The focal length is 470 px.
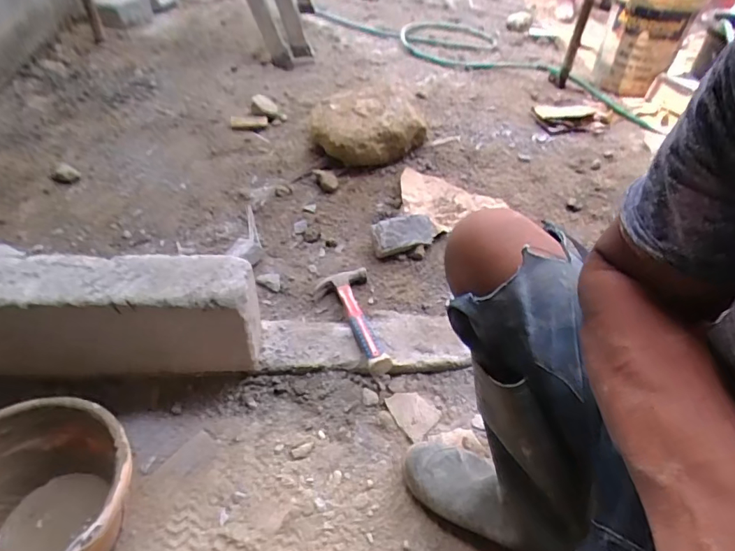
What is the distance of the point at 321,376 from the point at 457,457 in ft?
0.88

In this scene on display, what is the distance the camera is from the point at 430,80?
1.74m

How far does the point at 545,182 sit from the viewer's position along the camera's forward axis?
1.31 metres

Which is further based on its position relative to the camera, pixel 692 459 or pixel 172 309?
pixel 172 309

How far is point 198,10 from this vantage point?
2.33m

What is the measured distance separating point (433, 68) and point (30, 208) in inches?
56.50

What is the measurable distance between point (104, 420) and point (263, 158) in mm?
916

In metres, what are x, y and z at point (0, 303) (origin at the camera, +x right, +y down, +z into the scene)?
(-0.513, 0.040, 0.650)

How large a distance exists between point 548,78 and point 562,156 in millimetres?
534

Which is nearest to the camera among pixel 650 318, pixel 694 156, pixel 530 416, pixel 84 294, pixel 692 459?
pixel 692 459

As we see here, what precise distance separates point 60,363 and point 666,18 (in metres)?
1.98

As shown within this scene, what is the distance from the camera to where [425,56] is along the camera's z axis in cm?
189.9

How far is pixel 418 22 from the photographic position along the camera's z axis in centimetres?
209.5

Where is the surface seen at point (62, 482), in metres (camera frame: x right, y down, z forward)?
(-0.470, 0.318, 0.717)

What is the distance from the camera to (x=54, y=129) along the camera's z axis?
1.40m

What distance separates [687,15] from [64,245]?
2.00m

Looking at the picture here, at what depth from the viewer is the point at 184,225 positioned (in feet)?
3.85

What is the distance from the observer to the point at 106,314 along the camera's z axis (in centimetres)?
67.4

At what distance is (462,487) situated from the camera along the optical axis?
689 mm

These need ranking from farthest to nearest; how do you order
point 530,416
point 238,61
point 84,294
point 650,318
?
point 238,61
point 84,294
point 530,416
point 650,318

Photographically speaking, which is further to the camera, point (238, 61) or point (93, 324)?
point (238, 61)

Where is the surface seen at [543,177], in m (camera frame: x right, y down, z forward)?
(0.505, -0.279, 1.331)
